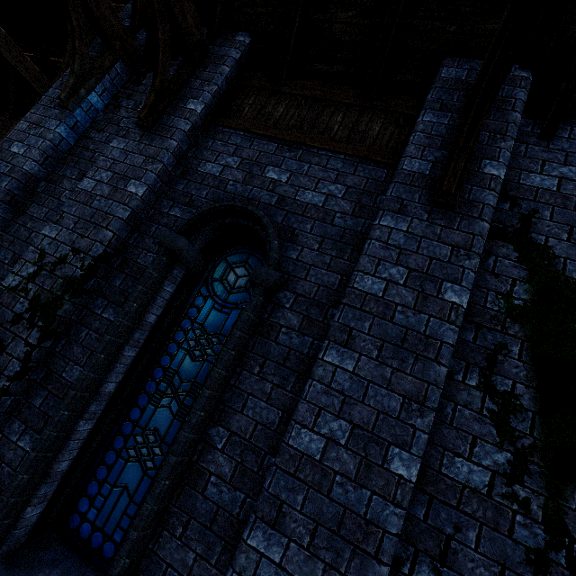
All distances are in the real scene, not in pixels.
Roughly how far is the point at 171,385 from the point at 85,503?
146cm

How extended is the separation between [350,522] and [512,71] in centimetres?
498

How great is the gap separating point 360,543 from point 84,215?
14.5 feet

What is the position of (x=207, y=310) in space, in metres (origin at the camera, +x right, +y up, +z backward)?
(-1.04, -0.30, -3.71)

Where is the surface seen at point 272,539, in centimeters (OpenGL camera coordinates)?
(-12, -189, -217)

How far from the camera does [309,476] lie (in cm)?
227

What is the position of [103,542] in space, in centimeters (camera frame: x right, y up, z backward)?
(-190, -263, -297)

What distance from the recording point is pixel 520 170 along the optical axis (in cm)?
325

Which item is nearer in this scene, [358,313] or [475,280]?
[358,313]

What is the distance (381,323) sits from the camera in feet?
8.55

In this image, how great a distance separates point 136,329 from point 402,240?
118 inches

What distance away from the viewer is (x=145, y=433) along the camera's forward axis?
130 inches

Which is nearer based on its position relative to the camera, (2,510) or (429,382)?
(429,382)

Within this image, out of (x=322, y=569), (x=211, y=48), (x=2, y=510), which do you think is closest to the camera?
(x=322, y=569)

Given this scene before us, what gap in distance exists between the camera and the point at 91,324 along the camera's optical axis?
3.39 meters

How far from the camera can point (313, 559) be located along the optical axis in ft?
6.86

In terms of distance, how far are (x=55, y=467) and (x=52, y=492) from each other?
1.05ft

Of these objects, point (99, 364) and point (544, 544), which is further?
point (99, 364)

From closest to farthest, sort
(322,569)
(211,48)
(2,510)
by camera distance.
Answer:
(322,569) < (2,510) < (211,48)

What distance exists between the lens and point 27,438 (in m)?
3.02

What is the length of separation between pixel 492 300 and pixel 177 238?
335 cm

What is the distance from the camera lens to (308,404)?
8.07 feet

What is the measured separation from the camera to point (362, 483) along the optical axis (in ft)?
7.23
